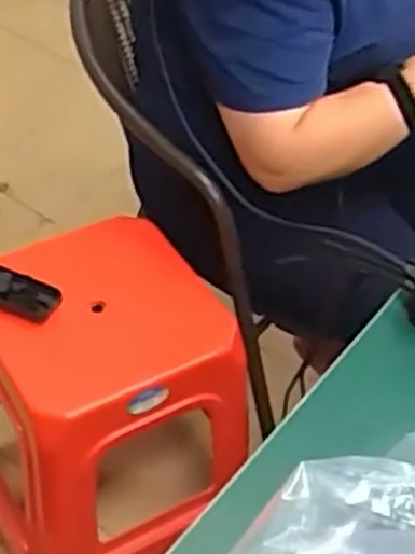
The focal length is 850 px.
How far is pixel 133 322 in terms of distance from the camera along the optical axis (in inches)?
42.69

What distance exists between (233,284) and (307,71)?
1.101 feet

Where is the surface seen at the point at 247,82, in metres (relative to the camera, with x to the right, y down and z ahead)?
(0.042, -0.211, 0.971)

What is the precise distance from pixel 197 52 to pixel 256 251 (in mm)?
256

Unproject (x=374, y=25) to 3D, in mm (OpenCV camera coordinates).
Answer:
(197, -294, 1064)

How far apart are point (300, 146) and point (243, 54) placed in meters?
0.12

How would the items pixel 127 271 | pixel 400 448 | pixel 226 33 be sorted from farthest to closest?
pixel 127 271, pixel 226 33, pixel 400 448

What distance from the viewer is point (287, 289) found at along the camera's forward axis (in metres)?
1.13

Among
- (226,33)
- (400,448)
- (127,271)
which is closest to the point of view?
(400,448)

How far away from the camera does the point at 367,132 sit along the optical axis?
97.7 cm

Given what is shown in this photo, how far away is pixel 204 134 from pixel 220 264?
0.686 feet

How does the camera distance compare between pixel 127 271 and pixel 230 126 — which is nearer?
pixel 230 126

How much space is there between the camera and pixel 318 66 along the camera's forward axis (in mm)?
972

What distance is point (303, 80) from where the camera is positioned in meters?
0.96

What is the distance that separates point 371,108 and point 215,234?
0.923ft

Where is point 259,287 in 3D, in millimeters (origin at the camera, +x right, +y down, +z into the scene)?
(70, 16, 1174)

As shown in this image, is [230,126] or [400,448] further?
[230,126]

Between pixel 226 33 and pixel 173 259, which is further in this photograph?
pixel 173 259

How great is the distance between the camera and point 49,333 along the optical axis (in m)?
1.07

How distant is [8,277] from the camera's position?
1.08m

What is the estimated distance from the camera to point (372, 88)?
3.214 ft

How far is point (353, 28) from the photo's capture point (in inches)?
41.90

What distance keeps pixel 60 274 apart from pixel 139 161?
20.0 cm
